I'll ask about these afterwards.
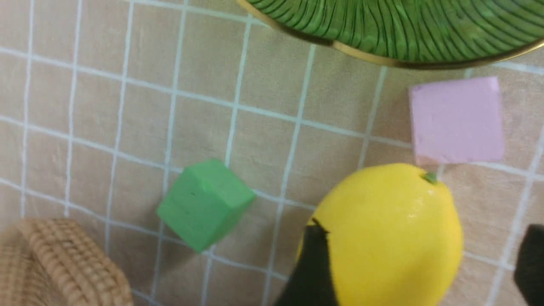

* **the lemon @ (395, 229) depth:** 15 cm.
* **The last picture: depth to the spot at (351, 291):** 8 cm.
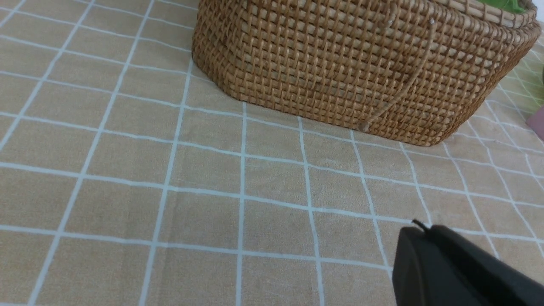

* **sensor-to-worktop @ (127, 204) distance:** 22 cm.
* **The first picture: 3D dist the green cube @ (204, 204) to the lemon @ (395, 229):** 10 cm.
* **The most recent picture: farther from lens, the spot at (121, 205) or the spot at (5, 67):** The spot at (5, 67).
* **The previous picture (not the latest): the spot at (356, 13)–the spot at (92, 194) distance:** 21 cm.
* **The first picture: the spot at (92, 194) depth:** 27 cm.
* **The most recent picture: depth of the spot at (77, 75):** 27 cm.
